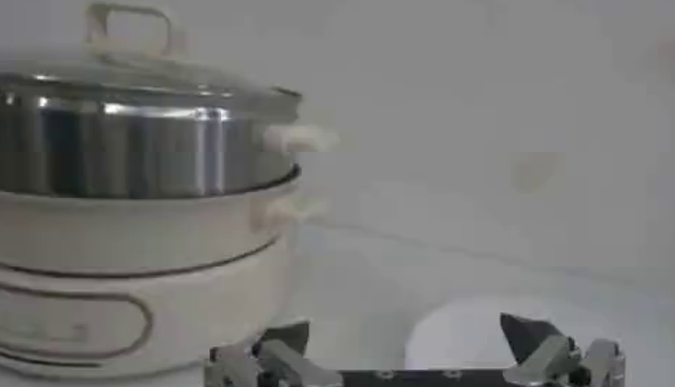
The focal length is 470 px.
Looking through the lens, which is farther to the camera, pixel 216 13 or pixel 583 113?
pixel 216 13

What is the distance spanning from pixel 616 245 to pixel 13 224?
2.253 feet

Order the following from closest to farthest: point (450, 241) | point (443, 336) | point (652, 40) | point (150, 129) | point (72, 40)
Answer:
point (150, 129) < point (443, 336) < point (652, 40) < point (450, 241) < point (72, 40)

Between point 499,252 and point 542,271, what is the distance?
0.224 feet

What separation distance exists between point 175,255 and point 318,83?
43.5 centimetres

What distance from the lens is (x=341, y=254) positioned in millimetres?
660

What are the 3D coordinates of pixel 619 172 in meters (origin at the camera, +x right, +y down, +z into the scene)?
(0.389, -0.029, 0.610)

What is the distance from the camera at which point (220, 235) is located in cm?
36.9

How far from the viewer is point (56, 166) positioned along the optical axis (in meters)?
0.32

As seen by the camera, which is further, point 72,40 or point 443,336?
point 72,40

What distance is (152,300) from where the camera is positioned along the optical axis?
13.93 inches

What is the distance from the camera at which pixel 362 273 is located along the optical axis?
606 millimetres

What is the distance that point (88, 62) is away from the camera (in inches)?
14.90

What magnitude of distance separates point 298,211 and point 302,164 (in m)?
0.37

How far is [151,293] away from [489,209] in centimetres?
48.8

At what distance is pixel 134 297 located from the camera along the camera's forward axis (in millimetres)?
349

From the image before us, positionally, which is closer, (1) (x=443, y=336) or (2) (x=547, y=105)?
(1) (x=443, y=336)

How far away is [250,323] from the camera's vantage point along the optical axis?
41.9 centimetres

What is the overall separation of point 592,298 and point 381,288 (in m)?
0.28

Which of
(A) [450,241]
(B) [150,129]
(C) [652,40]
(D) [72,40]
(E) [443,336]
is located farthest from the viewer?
(D) [72,40]

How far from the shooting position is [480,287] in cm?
58.6

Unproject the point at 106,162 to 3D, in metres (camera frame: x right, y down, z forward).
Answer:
(-0.149, -0.020, 0.322)

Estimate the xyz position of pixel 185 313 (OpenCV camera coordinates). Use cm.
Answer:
(-11.6, 9.3, 36.9)
